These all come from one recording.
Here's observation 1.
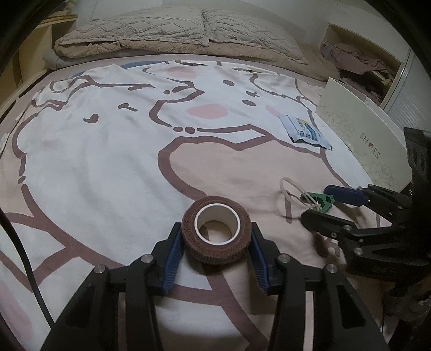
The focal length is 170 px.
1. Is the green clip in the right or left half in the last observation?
Right
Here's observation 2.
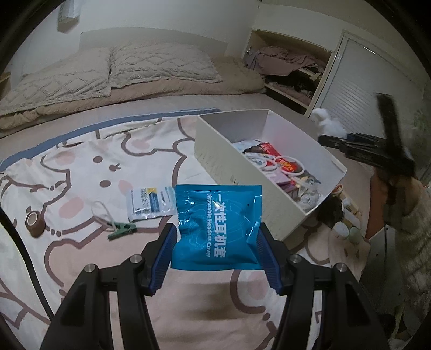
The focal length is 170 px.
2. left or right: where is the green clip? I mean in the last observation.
Left
